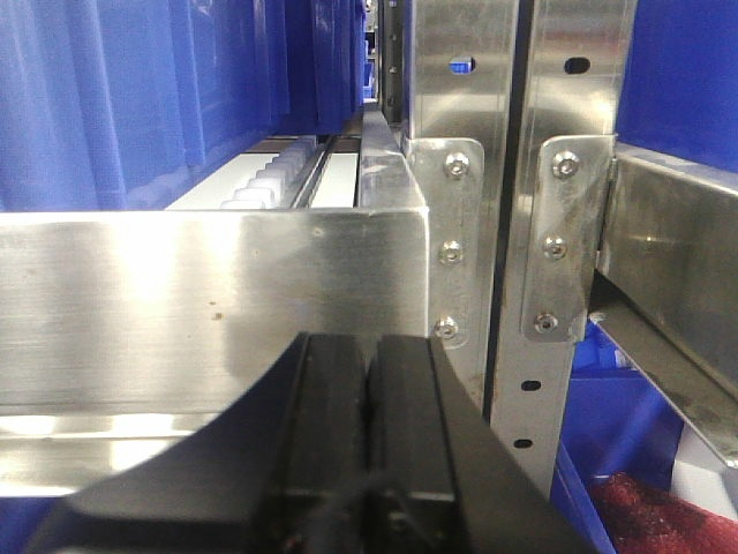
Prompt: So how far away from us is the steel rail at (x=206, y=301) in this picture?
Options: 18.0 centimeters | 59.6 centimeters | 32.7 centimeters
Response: 18.0 centimeters

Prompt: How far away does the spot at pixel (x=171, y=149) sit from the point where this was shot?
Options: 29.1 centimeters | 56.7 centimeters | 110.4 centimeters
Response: 29.1 centimeters

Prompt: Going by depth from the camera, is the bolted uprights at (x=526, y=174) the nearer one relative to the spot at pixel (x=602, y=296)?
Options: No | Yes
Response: Yes

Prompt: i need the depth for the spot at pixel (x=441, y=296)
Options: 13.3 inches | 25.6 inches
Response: 13.3 inches

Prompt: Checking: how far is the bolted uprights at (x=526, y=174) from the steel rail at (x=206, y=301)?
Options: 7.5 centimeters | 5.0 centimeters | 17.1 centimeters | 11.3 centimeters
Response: 17.1 centimeters

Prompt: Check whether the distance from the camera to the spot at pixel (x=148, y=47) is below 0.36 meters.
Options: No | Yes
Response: Yes

